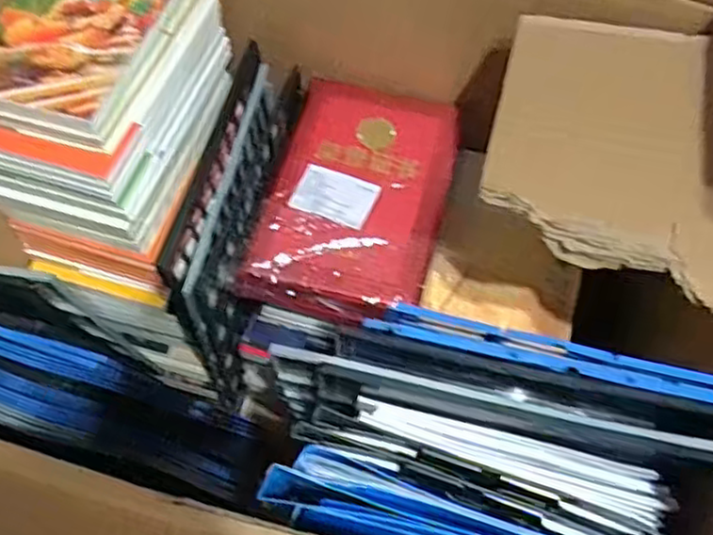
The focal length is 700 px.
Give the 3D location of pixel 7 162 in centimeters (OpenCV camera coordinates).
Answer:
(-29.2, -8.8, 58.5)

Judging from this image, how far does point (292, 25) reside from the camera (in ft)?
2.43

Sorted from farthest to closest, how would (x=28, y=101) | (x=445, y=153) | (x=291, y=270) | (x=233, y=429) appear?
(x=233, y=429) → (x=445, y=153) → (x=291, y=270) → (x=28, y=101)

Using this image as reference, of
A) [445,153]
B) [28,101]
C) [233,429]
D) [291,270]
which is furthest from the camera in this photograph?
[233,429]

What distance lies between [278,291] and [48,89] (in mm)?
235

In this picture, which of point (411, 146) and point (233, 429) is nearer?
point (411, 146)

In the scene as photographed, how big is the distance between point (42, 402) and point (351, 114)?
387 mm

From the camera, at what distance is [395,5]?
72.9cm

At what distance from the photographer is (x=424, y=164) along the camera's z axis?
640 mm

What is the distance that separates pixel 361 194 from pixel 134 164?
0.634 feet

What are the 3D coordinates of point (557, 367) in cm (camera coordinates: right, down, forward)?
(13.0, 6.5, 45.4)

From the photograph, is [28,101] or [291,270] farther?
[291,270]

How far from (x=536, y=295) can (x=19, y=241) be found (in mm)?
506

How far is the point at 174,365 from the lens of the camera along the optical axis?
779 millimetres

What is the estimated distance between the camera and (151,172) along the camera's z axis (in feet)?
1.94

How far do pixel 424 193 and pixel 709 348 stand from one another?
11.74 inches

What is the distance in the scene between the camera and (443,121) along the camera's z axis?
66.2 cm

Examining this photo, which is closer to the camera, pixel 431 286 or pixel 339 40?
pixel 431 286

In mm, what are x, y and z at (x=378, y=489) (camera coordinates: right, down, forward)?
(14, 140, 441)

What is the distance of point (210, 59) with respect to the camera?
2.115 ft

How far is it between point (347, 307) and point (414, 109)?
21.5 centimetres

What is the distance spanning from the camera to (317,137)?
0.65 m

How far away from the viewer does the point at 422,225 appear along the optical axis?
0.61 meters
